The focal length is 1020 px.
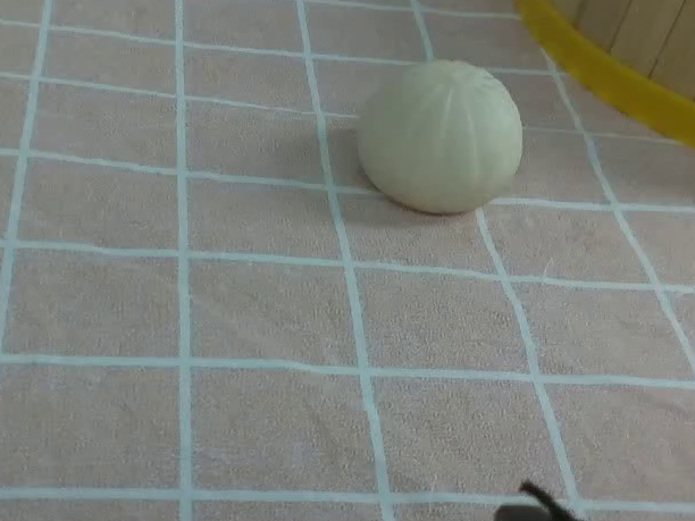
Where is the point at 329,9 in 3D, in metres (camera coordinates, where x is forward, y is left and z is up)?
(0.421, 0.008, 0.101)

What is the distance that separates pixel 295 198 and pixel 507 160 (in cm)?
6.7

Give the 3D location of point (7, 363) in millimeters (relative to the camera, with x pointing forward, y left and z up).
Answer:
(248, 85, -26)

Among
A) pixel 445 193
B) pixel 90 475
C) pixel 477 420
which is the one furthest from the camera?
pixel 445 193

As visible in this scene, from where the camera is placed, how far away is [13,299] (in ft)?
0.87

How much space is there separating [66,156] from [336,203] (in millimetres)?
86

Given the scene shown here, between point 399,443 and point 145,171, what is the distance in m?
0.12

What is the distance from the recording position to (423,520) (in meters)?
0.24

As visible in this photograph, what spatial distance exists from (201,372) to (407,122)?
0.11m

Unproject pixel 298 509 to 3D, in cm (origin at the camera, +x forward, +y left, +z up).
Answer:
(23.6, 1.1, -5.8)

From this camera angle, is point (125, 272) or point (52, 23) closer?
point (125, 272)

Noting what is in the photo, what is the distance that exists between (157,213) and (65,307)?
1.93 inches

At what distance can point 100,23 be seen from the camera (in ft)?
1.24

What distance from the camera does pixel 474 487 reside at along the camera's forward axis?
25.3 cm

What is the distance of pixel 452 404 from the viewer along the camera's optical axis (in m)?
0.27

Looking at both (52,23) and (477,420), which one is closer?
(477,420)

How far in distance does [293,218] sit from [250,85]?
2.87 inches

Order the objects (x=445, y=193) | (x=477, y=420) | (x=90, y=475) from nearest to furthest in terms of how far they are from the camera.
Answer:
(x=90, y=475) → (x=477, y=420) → (x=445, y=193)

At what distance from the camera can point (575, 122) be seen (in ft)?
1.29

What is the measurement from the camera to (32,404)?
24.1 centimetres

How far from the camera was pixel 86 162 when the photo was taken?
1.035 ft

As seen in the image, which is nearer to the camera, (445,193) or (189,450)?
(189,450)

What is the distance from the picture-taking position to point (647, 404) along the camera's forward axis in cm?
28.9
